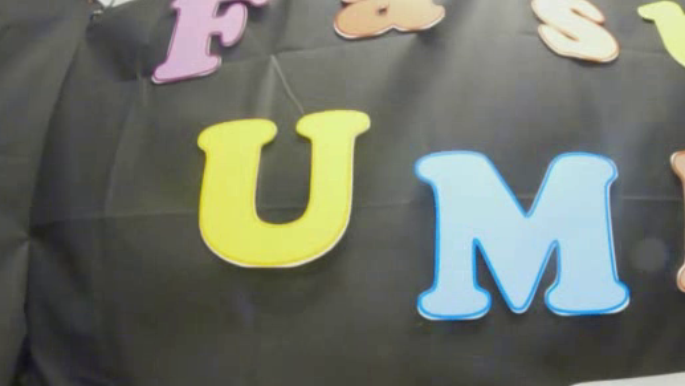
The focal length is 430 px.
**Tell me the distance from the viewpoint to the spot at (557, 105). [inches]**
28.5 inches, roughly.

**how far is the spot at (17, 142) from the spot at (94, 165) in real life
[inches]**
~12.2 inches

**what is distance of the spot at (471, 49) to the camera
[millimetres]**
The depth is 784 millimetres.

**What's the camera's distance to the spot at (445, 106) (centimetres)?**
The camera is 76.2 centimetres from the spot at (445, 106).

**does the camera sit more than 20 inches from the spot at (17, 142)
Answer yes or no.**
Yes.

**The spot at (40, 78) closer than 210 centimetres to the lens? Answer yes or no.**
Yes.

